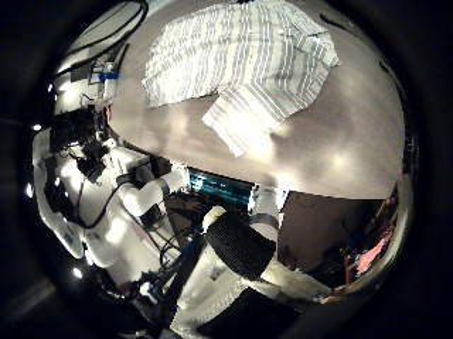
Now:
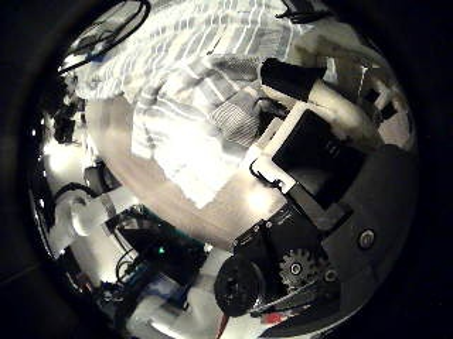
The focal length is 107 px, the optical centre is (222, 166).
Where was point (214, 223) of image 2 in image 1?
[262, 160]
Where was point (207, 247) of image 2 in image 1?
[251, 205]
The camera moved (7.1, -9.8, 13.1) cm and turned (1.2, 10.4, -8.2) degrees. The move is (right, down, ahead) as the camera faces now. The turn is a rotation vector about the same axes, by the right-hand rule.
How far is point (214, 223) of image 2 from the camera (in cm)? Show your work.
Match in image 1: (262, 160)
Lens distortion: too large to triangulate
Depth ≈ 16.8 cm
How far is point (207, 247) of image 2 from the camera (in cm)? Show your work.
Match in image 1: (251, 205)
Lens distortion: too large to triangulate
Depth ≈ 31.7 cm
